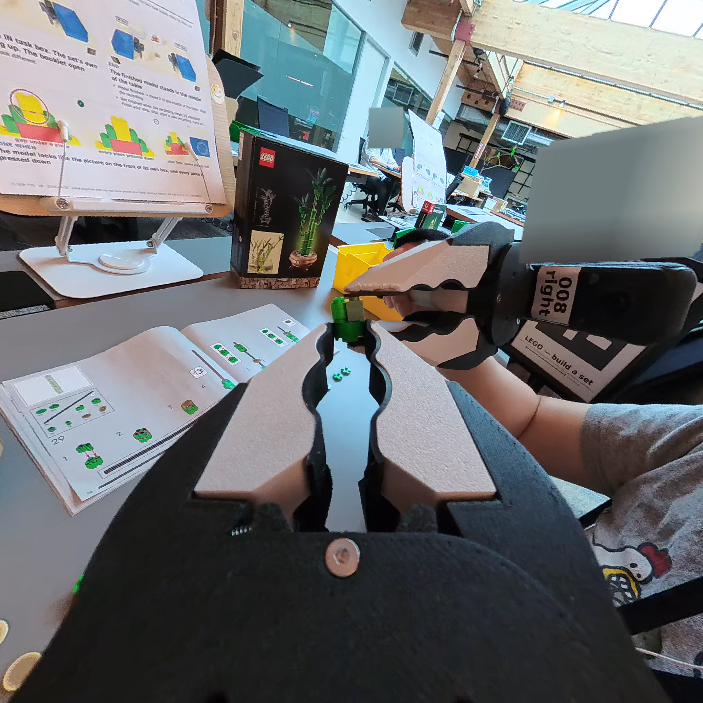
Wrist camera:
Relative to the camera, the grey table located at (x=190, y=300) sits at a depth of 51.4 cm.
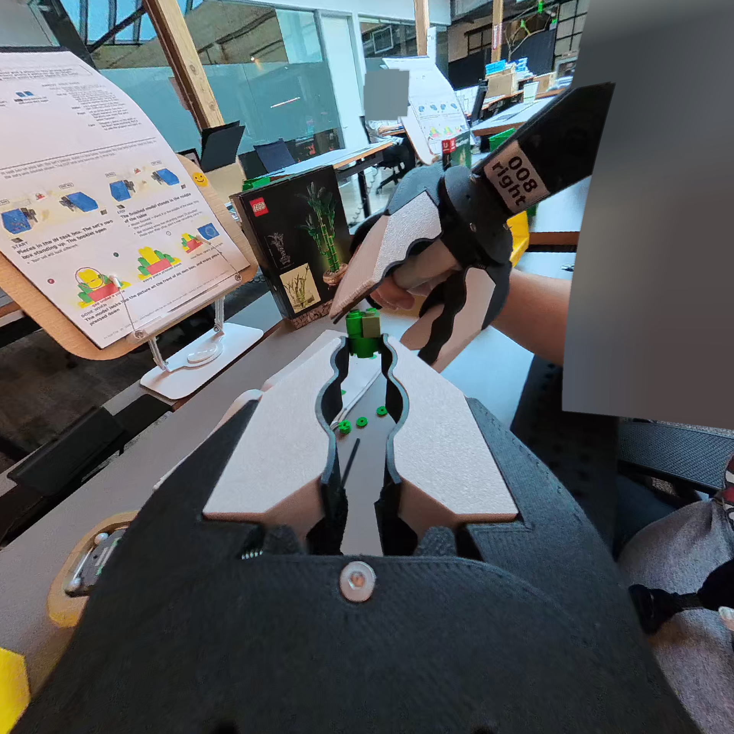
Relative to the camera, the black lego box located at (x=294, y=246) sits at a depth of 58.6 cm.
